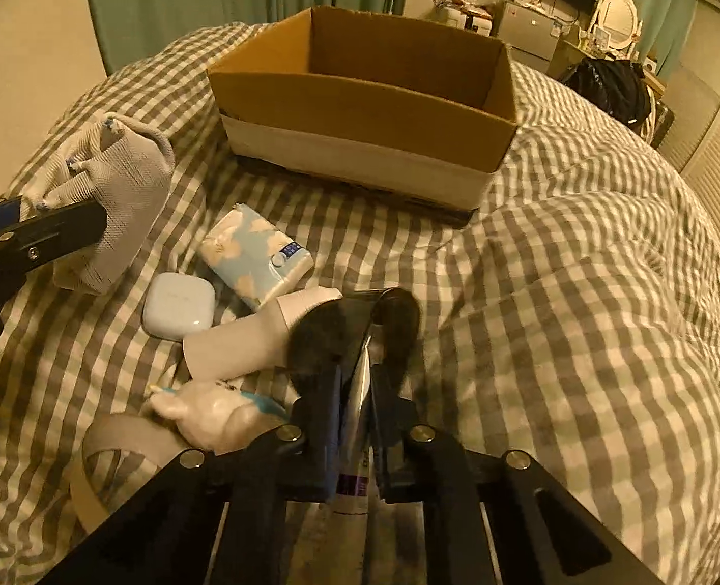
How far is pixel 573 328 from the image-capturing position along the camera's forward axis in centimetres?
12.0

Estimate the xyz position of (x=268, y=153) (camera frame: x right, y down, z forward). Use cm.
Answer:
(-7.2, -11.1, 22.6)

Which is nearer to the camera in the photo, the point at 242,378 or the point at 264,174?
the point at 242,378

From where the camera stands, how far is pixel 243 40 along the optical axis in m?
0.322

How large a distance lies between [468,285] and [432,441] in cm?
14.6

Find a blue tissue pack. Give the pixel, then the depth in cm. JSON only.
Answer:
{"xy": [256, 254], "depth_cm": 19.4}

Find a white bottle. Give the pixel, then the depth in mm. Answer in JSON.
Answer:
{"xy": [247, 342], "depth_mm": 161}

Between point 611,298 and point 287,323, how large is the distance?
0.570 feet

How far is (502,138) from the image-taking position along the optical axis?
15.7 centimetres

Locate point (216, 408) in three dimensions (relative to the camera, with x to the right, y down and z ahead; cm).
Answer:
(-6.6, 5.4, 12.7)

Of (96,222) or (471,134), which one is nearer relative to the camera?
(96,222)

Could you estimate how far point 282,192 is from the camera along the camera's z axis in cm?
24.8

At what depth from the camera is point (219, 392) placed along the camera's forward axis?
13.6 centimetres

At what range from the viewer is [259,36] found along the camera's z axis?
7.69 inches

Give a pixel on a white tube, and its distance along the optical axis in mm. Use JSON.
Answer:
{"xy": [355, 437], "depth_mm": 93}

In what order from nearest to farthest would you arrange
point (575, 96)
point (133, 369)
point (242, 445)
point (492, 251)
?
point (242, 445) < point (133, 369) < point (492, 251) < point (575, 96)

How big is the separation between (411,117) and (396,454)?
17.5 centimetres

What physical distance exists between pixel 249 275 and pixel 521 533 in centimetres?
18.9

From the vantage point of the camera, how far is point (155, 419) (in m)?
0.139

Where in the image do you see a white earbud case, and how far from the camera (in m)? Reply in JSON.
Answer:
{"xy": [178, 306], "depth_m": 0.177}

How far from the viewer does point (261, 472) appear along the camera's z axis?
6.0cm

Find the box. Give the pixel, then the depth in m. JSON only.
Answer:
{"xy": [369, 102], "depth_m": 0.164}
